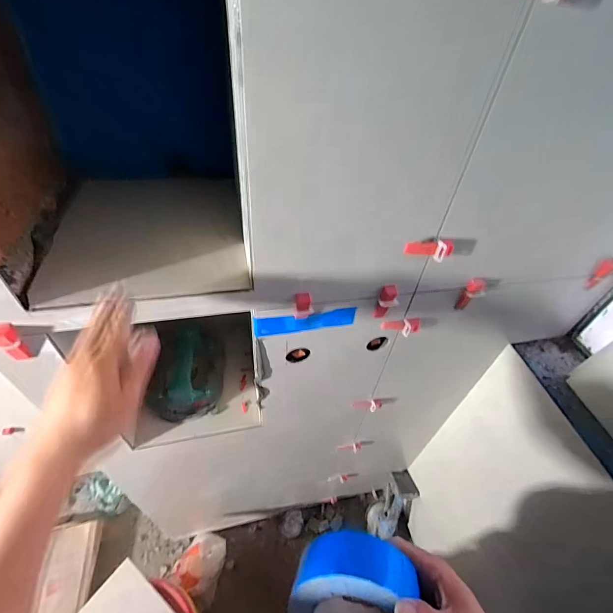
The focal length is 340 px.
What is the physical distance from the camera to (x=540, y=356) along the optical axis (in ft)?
2.410

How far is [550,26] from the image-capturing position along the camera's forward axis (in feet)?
3.257

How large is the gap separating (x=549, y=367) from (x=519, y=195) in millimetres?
479

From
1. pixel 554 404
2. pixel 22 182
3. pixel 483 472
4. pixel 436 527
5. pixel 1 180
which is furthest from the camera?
pixel 436 527

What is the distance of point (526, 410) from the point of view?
725mm

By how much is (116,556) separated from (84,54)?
150.9 cm

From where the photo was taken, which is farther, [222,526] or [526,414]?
[222,526]

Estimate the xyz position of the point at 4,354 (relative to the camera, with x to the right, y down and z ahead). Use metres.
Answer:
(-0.372, 0.058, 0.435)

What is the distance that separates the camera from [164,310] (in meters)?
0.439

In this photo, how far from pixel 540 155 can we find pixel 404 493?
126.3 centimetres

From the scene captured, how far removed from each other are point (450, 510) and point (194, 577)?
2.940 ft

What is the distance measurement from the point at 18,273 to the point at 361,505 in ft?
4.731

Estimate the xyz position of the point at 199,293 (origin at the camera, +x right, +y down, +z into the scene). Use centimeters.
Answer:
(-13.9, -1.9, 45.3)

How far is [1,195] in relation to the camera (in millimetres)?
415

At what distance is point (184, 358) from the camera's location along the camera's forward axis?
31.08 inches

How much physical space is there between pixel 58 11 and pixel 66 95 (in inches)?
4.09

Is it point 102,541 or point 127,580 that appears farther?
point 102,541

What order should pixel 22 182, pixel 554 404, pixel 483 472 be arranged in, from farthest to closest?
pixel 483 472 → pixel 554 404 → pixel 22 182

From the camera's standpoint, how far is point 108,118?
0.568 meters

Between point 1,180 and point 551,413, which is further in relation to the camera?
point 551,413

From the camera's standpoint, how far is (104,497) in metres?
1.373

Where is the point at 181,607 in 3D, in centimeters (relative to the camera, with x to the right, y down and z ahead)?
(-32.6, 79.5, 93.3)

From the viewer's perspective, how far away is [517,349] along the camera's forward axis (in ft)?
2.429
